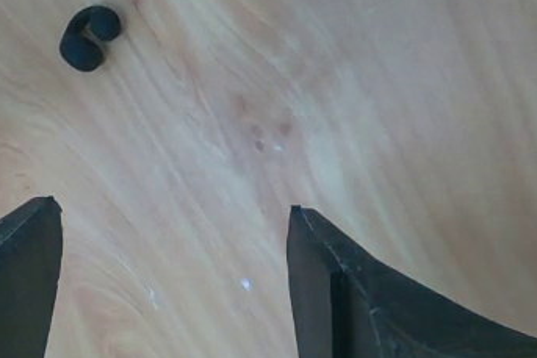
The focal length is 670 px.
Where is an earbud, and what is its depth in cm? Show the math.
Location: (96, 16)
Edges: (71, 66), (107, 7)
Size in the image = √((107 - 71)² + (66 - 7)²) = 69 px
True size ≈ 2.7 cm
Depth = focal length × true size / size in the image = 670 × 2.7 / 69 = 26.2 cm
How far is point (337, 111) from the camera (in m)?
0.23
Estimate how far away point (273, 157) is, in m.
0.24
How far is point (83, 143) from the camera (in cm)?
27.4
